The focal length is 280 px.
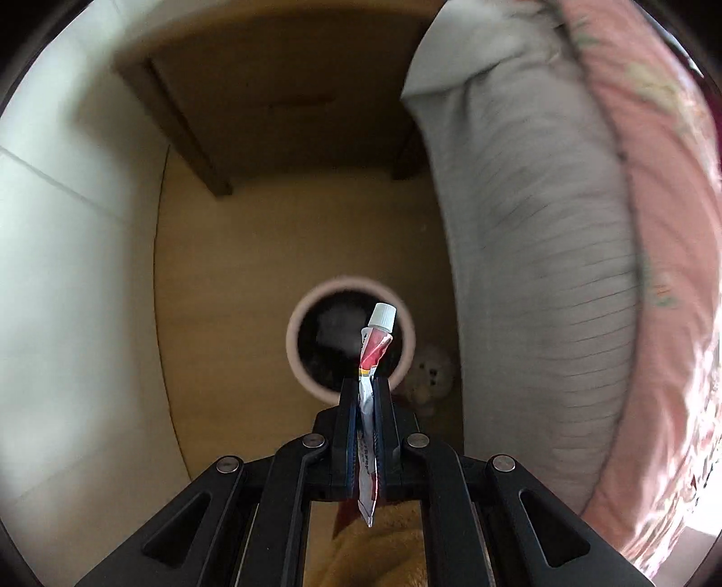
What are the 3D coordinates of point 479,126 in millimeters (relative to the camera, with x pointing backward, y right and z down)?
(-252, 139, -221)

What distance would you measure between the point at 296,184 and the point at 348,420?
0.635m

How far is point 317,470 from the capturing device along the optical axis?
0.226 feet

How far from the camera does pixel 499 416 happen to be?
1.100 feet

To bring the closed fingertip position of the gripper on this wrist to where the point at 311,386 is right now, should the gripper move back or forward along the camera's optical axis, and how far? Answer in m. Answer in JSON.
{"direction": "forward", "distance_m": 0.235}

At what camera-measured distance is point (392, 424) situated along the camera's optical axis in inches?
3.35

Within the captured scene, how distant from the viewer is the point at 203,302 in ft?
1.855

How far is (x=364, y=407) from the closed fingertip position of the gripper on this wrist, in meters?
0.027

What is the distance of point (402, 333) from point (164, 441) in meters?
0.579

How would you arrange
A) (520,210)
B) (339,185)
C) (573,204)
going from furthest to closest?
(339,185) > (520,210) > (573,204)

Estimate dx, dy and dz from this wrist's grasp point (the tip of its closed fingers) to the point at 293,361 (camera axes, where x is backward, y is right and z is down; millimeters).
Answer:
(-233, -91, 30)

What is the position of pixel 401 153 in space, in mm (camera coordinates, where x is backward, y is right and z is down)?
(-507, 84, -332)

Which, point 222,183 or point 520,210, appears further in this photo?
point 222,183

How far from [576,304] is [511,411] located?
0.174 m

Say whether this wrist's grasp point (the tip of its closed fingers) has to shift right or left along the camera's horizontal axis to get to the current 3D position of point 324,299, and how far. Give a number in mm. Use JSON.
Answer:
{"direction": "left", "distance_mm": 52}

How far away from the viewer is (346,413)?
90 millimetres

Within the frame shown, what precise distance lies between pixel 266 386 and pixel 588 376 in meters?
0.585

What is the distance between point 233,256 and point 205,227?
4.46 inches

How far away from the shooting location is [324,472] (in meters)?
0.069

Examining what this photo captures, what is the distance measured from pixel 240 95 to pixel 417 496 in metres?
0.444

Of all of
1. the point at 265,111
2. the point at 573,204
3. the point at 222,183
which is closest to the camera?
the point at 573,204

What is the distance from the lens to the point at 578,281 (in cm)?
19.6

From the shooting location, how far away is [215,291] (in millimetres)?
570

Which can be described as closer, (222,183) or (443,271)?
(222,183)

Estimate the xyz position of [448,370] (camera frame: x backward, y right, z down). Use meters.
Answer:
(-0.575, 0.189, 0.124)

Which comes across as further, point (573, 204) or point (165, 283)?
point (165, 283)

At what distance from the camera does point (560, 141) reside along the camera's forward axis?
18.2cm
